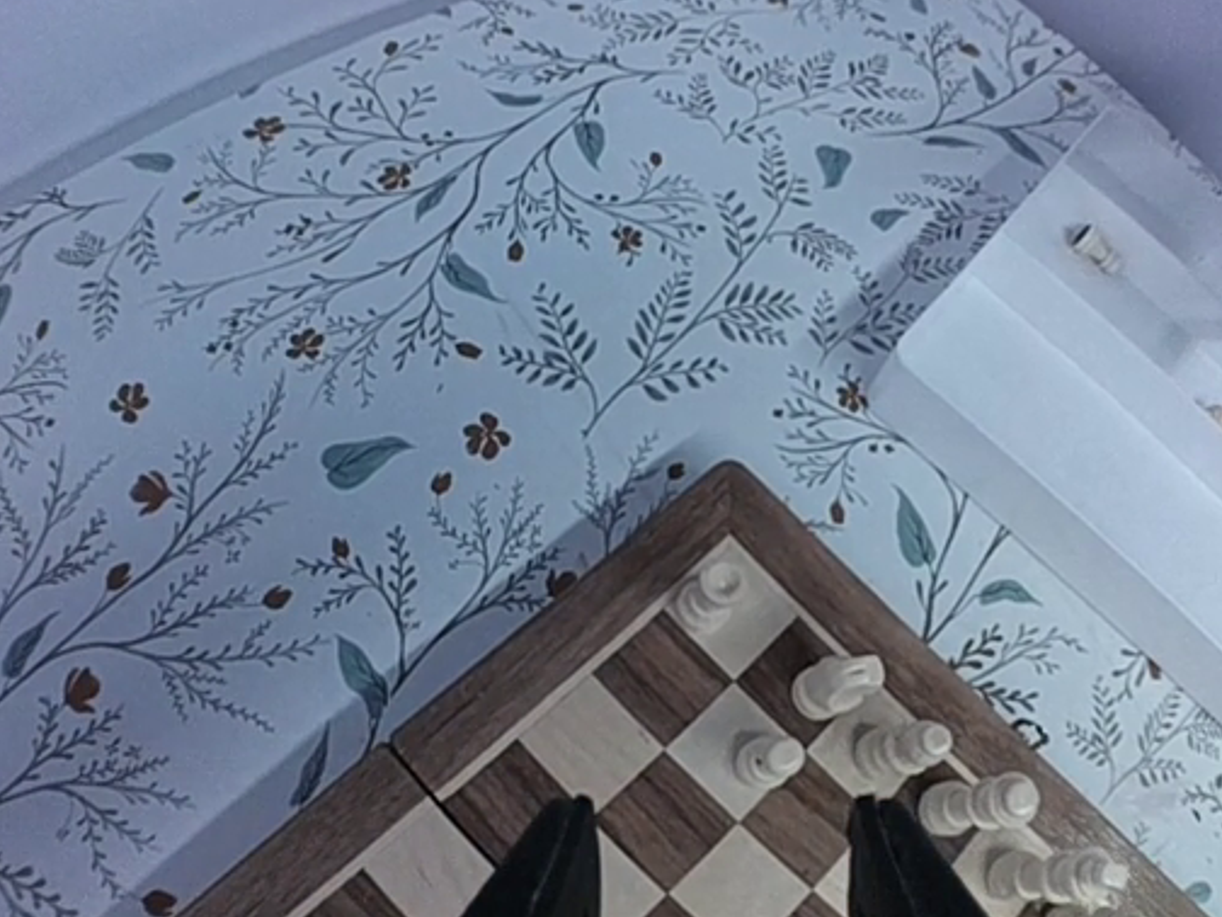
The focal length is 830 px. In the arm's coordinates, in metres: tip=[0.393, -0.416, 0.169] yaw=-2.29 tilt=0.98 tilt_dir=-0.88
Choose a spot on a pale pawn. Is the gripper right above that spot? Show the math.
Pale pawn: at (835, 682)
Going straight down, the gripper lands at: (610, 837)
Offset right in the picture: about 0.056 m
Offset up in the picture: about 0.042 m
Picture right, in the arm's axes = (cos(yaw), sin(yaw)) = (cos(-2.29), sin(-2.29)) = (-0.659, -0.752)
Picture up, in the arm's axes = (-sin(yaw), cos(yaw)) = (0.752, -0.659)
Move = offset right * picture right + offset up * picture up = 0.056 * (-0.659, -0.752) + 0.042 * (0.752, -0.659) = (-0.005, -0.070) m
Target = tip + move = (0.393, -0.416) + (-0.005, -0.070) = (0.388, -0.486) m
Length of the move = sqrt((-0.005)^2 + (-0.070)^2) = 0.070 m
Lined up (within 0.02 m)? 0.070 >= 0.02, so no
